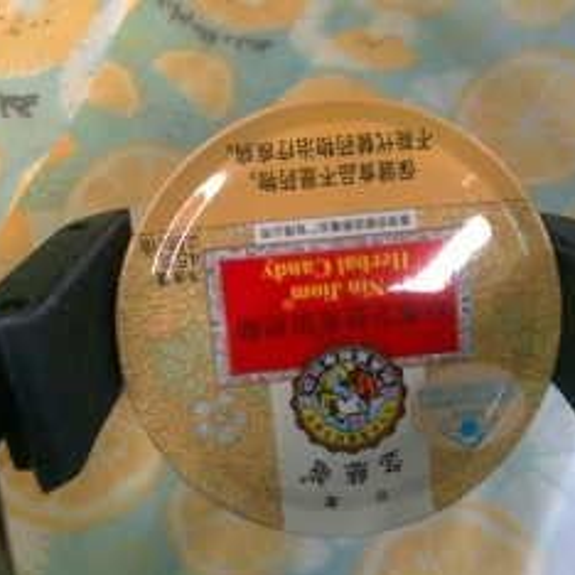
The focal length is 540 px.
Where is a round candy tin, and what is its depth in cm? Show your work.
Position in the image: (340, 288)
Edges: (119, 318), (559, 318)
Size in pixels = 559 - 119 = 440 px
True size ≈ 6.9 cm
Distance = focal length × true size / size in pixels = 540 × 6.9 / 440 = 8.5 cm
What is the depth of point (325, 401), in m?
0.084
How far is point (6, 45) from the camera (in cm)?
17.9
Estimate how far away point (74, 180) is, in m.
0.169
